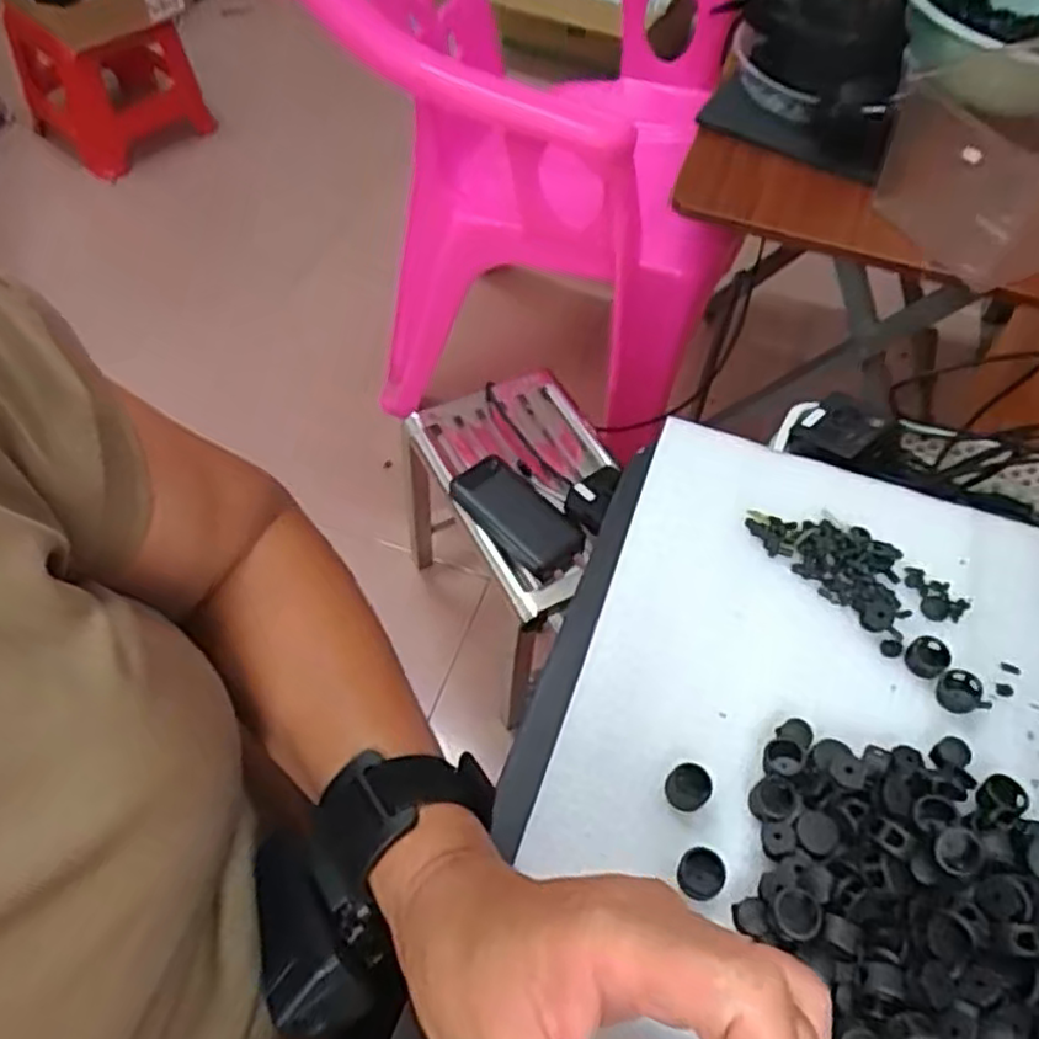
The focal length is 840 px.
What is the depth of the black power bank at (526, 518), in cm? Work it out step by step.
Opposite edges: (465, 471), (568, 568)
True size ≈ 15.8 cm
Apparent size = √((568 − 465)² + (568 − 471)²) = 141 px
Distance from the camera = focal length × true size / apparent size = 840 × 15.8 / 141 = 94.1 cm
